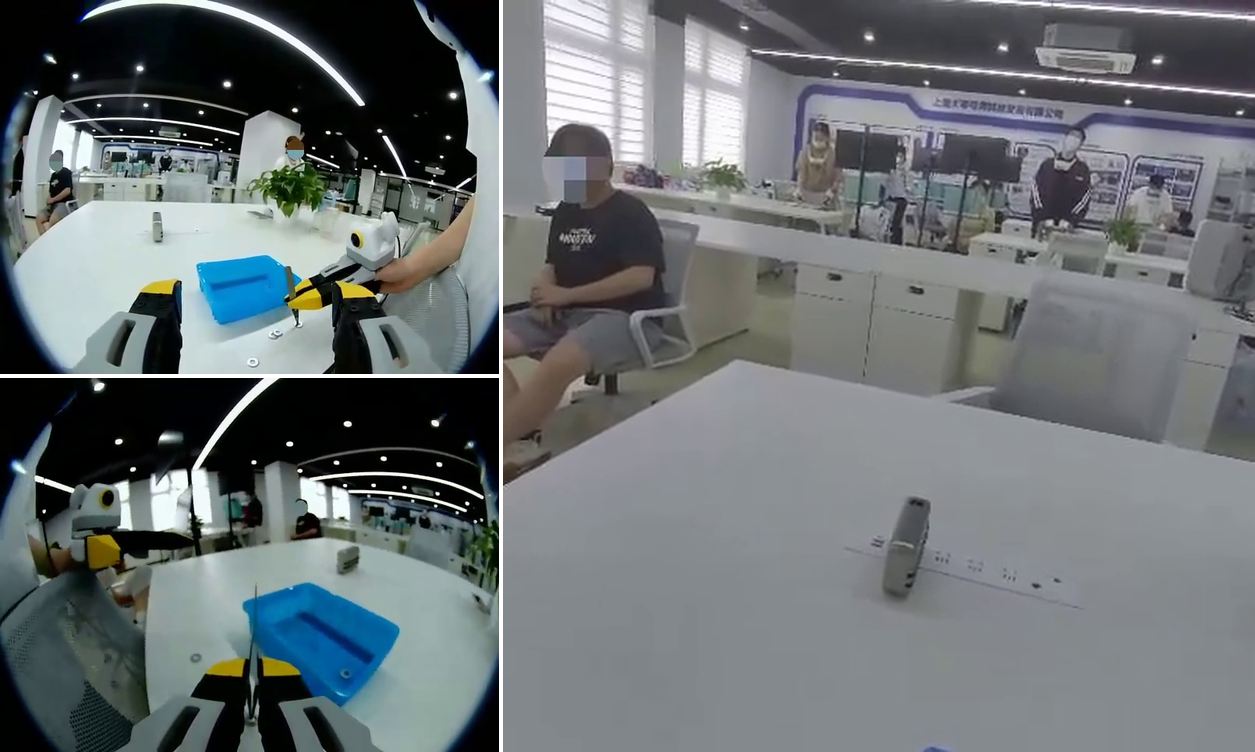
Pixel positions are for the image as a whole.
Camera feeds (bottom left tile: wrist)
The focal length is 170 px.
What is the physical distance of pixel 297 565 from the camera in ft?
1.769

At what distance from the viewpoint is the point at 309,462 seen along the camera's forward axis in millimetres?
3444

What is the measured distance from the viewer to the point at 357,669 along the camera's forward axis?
5.62 inches

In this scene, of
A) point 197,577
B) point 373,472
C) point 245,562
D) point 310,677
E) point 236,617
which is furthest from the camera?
point 373,472

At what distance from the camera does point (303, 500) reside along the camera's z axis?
2217 millimetres

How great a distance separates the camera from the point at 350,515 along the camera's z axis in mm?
5440

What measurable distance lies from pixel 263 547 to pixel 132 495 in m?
4.163

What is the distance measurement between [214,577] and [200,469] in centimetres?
436.9

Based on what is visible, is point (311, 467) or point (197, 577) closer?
point (197, 577)

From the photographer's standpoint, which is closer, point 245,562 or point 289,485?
point 245,562

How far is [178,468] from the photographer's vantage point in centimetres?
327.6

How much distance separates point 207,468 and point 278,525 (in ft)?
8.091

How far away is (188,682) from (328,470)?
554.2 cm

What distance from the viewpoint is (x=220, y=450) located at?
2.985 meters

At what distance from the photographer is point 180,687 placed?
0.466ft

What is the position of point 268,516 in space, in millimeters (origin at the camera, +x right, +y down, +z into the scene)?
(439, -1612, 4163)

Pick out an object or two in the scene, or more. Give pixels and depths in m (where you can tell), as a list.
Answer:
- tweezers [252, 672]
- container [323, 636]: 0.209 m

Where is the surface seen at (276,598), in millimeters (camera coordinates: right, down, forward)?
(35, 31, 236)
